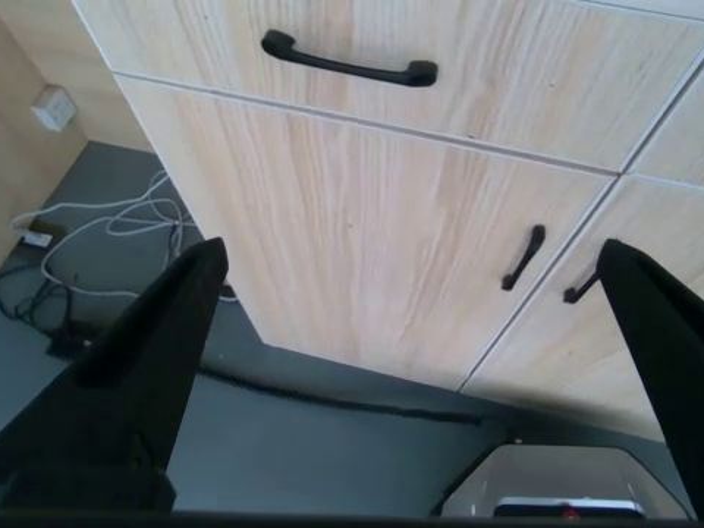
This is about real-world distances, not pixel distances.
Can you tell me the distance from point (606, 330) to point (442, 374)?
37.3 centimetres

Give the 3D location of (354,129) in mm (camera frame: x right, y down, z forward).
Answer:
(3, -113, 417)

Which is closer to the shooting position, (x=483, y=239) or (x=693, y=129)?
(x=693, y=129)

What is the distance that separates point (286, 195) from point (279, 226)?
7.1 centimetres

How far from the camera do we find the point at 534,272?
53.0cm

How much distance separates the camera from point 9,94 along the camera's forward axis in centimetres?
111.6

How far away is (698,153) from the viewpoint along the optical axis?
34.0cm

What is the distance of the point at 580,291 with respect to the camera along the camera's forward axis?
527 millimetres

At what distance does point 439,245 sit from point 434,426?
58.8cm

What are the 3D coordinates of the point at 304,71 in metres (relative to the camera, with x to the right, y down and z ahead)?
(-0.035, -0.146, 0.377)

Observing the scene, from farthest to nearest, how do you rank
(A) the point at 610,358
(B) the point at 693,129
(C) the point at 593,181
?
(A) the point at 610,358
(C) the point at 593,181
(B) the point at 693,129

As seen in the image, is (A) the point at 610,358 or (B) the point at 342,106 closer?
(B) the point at 342,106

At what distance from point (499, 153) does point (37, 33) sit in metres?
1.087

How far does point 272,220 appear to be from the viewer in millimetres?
588

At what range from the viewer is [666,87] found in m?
0.305

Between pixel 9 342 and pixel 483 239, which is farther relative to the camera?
pixel 9 342

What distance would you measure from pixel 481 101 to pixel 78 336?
1022 millimetres

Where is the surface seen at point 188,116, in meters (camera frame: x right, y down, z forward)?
(-0.149, -0.135, 0.463)

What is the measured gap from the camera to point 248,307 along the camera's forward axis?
865mm

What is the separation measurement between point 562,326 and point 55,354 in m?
0.999

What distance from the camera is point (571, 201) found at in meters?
0.420

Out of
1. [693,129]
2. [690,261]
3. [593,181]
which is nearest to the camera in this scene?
[693,129]

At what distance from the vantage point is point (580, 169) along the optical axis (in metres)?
0.385
